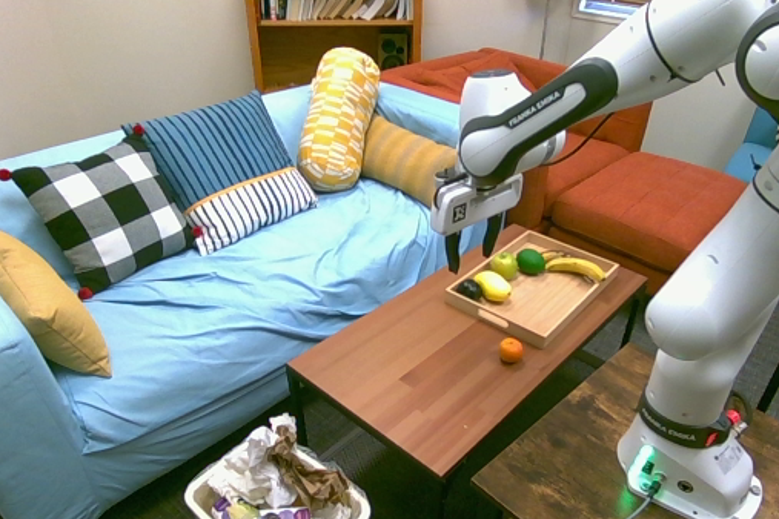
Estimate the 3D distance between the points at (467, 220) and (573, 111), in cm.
32.8
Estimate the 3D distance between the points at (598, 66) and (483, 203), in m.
0.36
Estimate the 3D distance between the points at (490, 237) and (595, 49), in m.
0.45
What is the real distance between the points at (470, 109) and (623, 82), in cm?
27.4
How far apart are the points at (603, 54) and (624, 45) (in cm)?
2.6
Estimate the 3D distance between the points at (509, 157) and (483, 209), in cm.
23.2
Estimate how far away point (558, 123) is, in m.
0.79
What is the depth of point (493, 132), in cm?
84.8
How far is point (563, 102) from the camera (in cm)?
77.3
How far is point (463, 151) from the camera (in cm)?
88.9
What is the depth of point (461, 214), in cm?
104.3
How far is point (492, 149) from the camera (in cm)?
85.4
